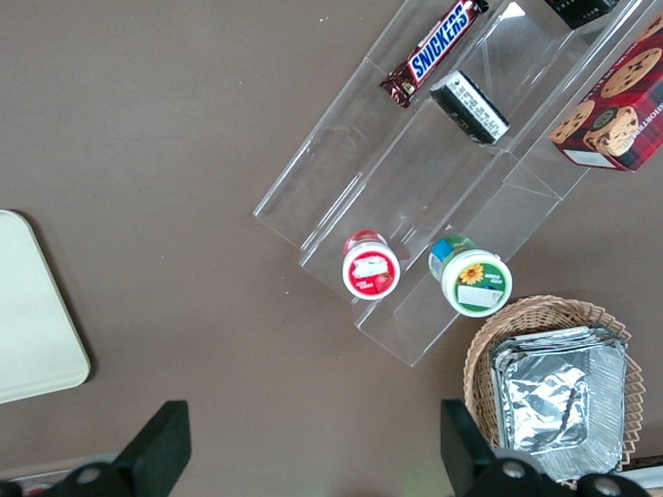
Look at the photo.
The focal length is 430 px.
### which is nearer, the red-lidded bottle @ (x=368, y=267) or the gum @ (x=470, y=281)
The gum.

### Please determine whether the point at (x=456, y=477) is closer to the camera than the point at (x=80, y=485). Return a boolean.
False

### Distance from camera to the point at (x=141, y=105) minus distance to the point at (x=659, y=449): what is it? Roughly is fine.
About -11 centimeters.

